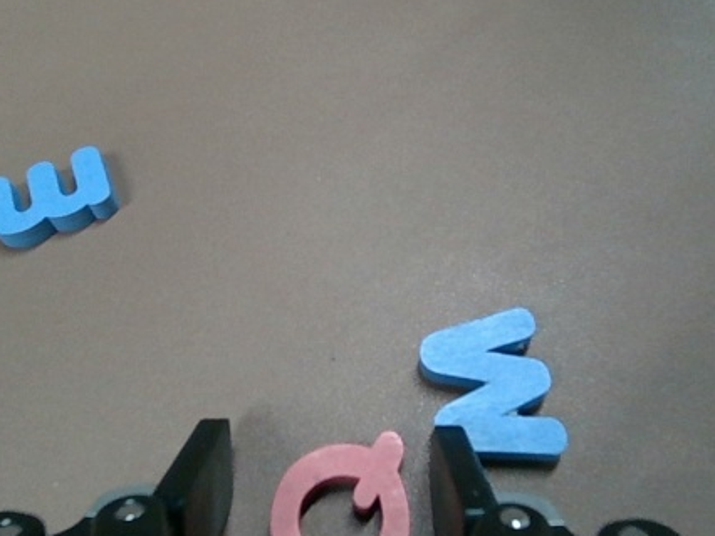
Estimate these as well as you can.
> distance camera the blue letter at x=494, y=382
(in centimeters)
about 16.2 cm
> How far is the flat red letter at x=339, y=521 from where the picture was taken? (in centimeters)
about 15.5 cm
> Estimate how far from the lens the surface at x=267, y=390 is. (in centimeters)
about 17.1 cm
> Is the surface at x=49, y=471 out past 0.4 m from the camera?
no
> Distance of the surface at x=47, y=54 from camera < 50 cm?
yes
